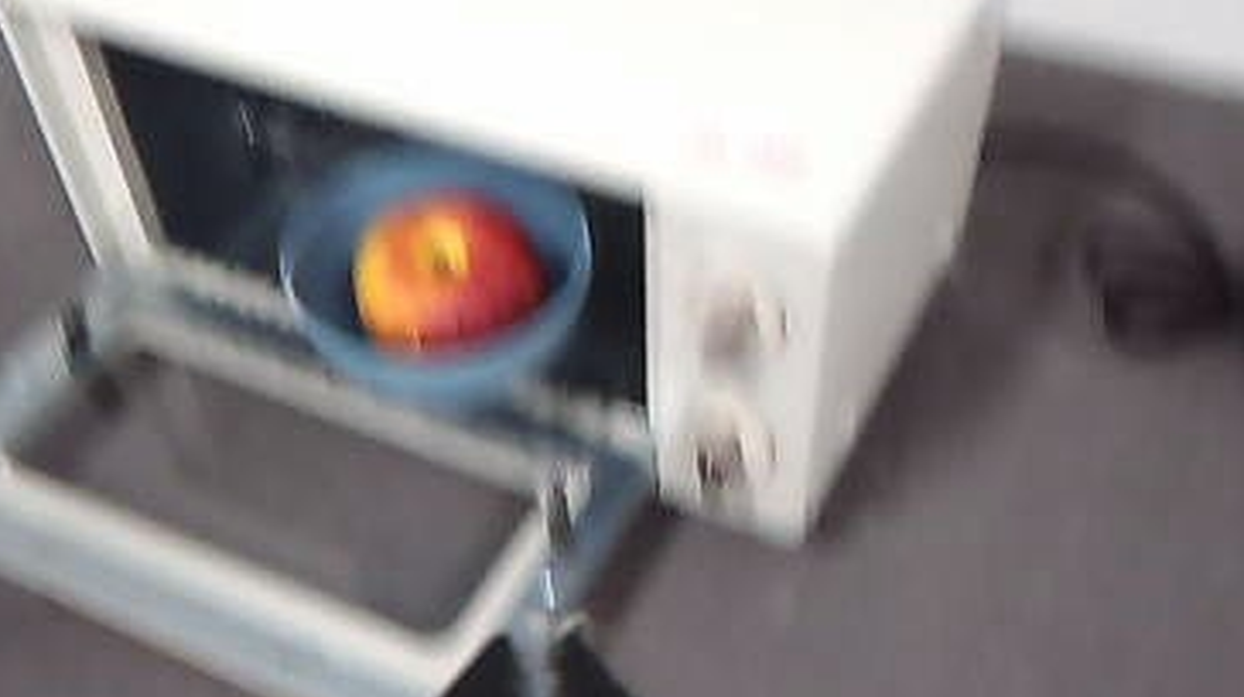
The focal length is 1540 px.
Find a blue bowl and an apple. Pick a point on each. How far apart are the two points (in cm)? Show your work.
Blue bowl: pixel (456, 380), depth ≈ 55.4 cm
Apple: pixel (449, 275), depth ≈ 56.5 cm
Difference across the image ≈ 3.9 cm
Depth difference = 56.5 − 55.4 = 1.1 cm
Distance = √(difference across the image² + depth difference²) = √(3.9² + 1.1²) = 4.1 cm
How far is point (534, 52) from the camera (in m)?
0.551
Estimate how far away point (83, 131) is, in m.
0.661
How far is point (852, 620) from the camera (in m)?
0.631
